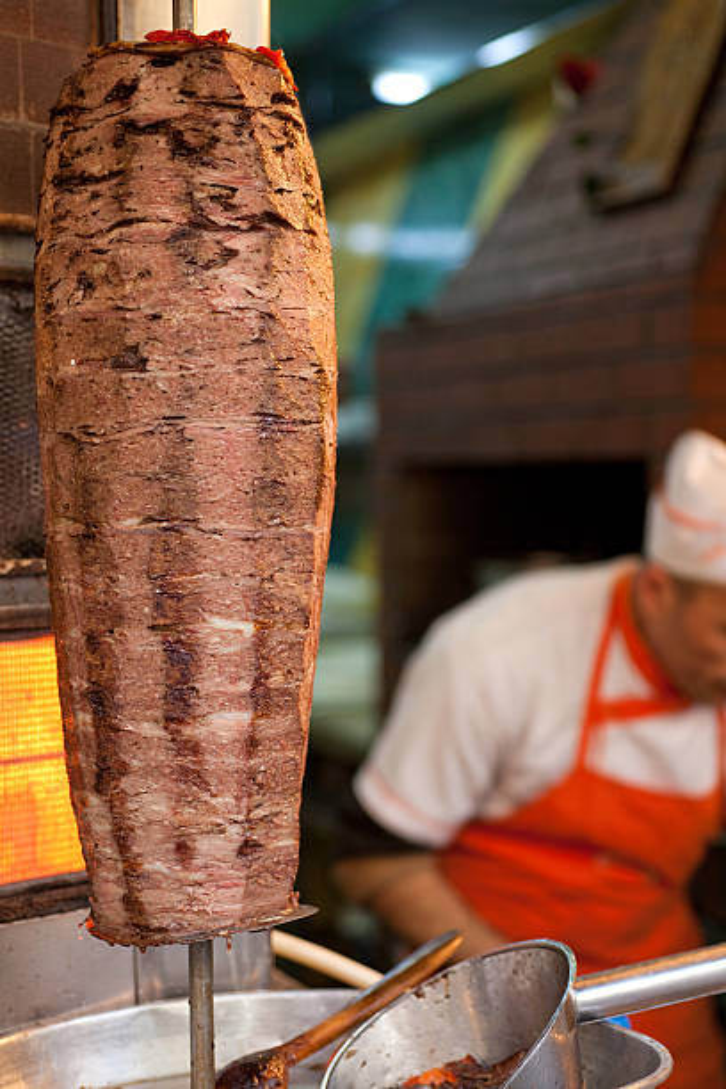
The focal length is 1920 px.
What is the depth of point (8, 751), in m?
1.515
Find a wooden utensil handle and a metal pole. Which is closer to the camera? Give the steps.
Wooden utensil handle: pixel (374, 997), depth: about 138.9 cm
Metal pole: pixel (201, 1013), depth: about 124.7 cm
Comparison: 124.7 < 138.9
Closer: metal pole
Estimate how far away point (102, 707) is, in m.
1.192
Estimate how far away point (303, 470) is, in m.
1.196
